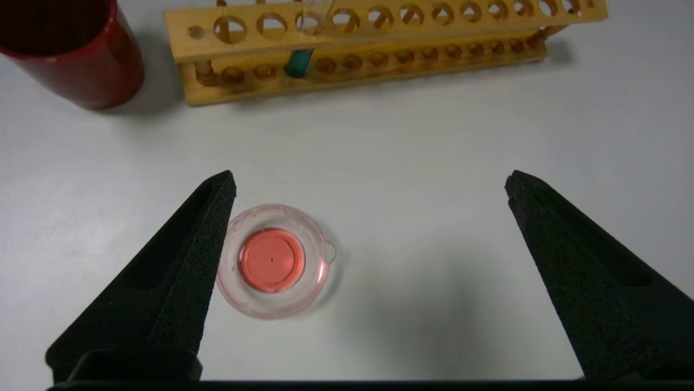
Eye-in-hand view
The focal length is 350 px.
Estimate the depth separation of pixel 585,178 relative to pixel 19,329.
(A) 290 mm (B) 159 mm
(B)
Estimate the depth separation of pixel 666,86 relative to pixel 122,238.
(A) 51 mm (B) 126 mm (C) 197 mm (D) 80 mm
(C)
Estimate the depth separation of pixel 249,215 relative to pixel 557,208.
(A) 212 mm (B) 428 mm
(A)
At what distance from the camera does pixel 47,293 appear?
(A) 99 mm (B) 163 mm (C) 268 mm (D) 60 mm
(C)
